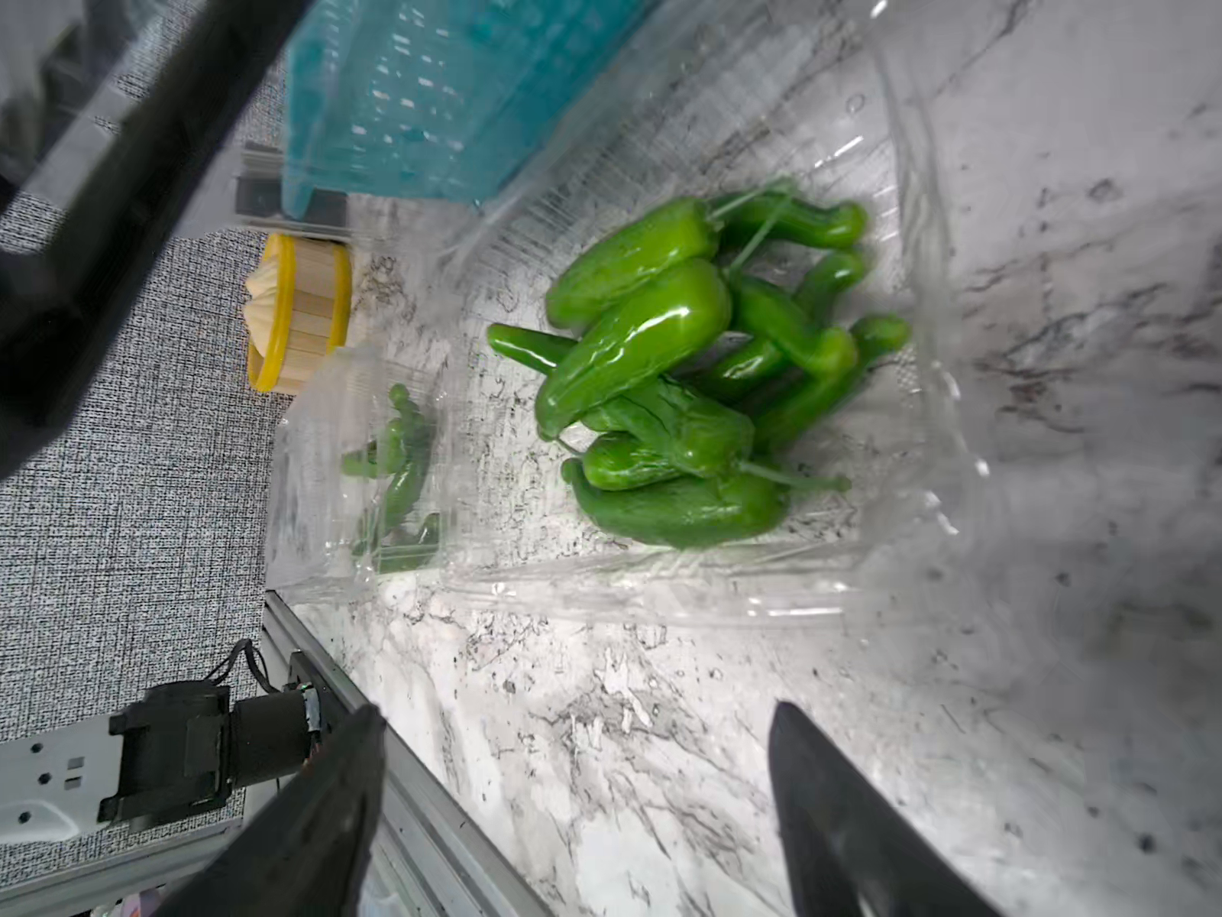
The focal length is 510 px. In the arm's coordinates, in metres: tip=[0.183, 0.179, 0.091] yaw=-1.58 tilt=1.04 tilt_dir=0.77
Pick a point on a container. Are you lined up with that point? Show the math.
Container: pixel (775, 93)
Where the gripper would land if lowered straight down: (798, 676)
Error right in the image ~ 0.008 m, ignoring height (the point only appears left of the landing spot because of the viewpoint)
Error up in the image ~ 0.171 m
Image right, in the arm's axes = (cos(yaw), sin(yaw)) = (cos(-1.58), sin(-1.58)) = (-0.009, -1.000)
Image up, in the arm's axes = (-sin(yaw), cos(yaw)) = (1.000, -0.009)
Move = error right * image right + error up * image up = 0.008 * (-0.009, -1.000) + 0.171 * (1.000, -0.009) = (0.171, -0.010) m
New position = tip + move = (0.183, 0.179) + (0.171, -0.010) = (0.354, 0.169) m
Length of the move = sqrt(0.171**2 + (-0.010)**2) = 0.171 m
Lined up (within 0.02 m)? 0.171 >= 0.02, so no
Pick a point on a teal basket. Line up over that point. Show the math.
Teal basket: pixel (429, 90)
Where the gripper would land if lowered straight down: (798, 676)
Error right in the image ~ -0.106 m
Error up in the image ~ 0.211 m
Image right, in the arm's axes = (cos(yaw), sin(yaw)) = (cos(-1.58), sin(-1.58)) = (-0.009, -1.000)
Image up, in the arm's axes = (-sin(yaw), cos(yaw)) = (1.000, -0.009)
Move = error right * image right + error up * image up = -0.106 * (-0.009, -1.000) + 0.211 * (1.000, -0.009) = (0.212, 0.104) m
New position = tip + move = (0.183, 0.179) + (0.212, 0.104) = (0.395, 0.283) m
Length of the move = sqrt(0.212**2 + 0.104**2) = 0.236 m
Lined up already (within 0.02 m)? 0.236 >= 0.02, so no
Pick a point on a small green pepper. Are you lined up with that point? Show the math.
Small green pepper: pixel (674, 234)
Where the gripper would land if lowered straight down: (798, 676)
Error right in the image ~ 0.003 m
Error up in the image ~ 0.106 m
Image right, in the arm's axes = (cos(yaw), sin(yaw)) = (cos(-1.58), sin(-1.58)) = (-0.009, -1.000)
Image up, in the arm's axes = (-sin(yaw), cos(yaw)) = (1.000, -0.009)
Move = error right * image right + error up * image up = 0.003 * (-0.009, -1.000) + 0.106 * (1.000, -0.009) = (0.106, -0.004) m
New position = tip + move = (0.183, 0.179) + (0.106, -0.004) = (0.289, 0.175) m
Length of the move = sqrt(0.106**2 + (-0.004)**2) = 0.106 m
Lined up (within 0.02 m)? 0.106 >= 0.02, so no
